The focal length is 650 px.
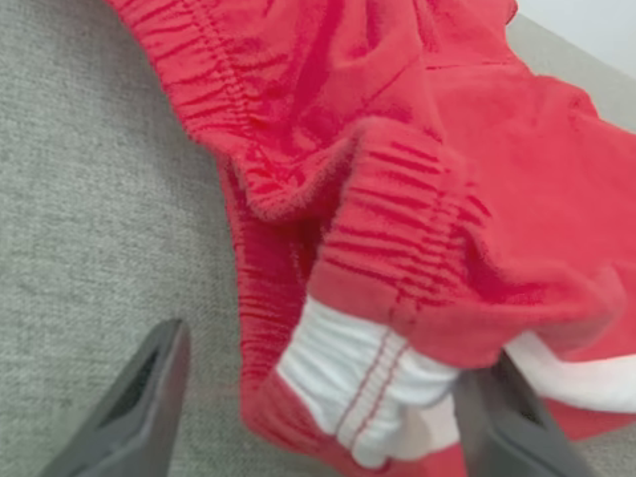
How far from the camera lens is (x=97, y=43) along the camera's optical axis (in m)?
0.168

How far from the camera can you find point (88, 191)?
0.139m

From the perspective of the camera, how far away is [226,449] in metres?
0.124

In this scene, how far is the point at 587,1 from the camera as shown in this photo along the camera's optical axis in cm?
69.2

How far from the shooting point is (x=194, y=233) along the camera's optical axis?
149mm

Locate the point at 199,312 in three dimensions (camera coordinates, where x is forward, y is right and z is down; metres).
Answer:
(0.137, -0.026, 0.016)

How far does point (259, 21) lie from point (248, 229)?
0.048 meters

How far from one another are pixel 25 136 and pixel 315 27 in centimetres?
6.8

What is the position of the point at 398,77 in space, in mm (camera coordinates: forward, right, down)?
(149, 18, -36)

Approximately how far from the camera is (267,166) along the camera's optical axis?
5.62 inches

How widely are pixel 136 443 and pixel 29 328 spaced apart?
5.0 cm

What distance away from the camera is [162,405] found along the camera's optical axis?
8.6 cm

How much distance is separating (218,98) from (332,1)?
0.113ft

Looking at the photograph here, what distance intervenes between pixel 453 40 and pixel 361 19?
6.5 centimetres

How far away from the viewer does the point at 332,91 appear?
0.487 feet

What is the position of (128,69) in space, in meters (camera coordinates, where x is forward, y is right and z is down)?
(0.168, -0.049, -0.043)

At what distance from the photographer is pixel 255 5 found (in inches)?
5.91
